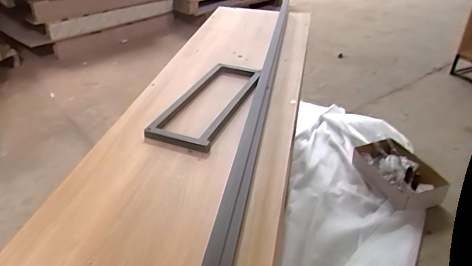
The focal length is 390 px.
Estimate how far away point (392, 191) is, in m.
1.67
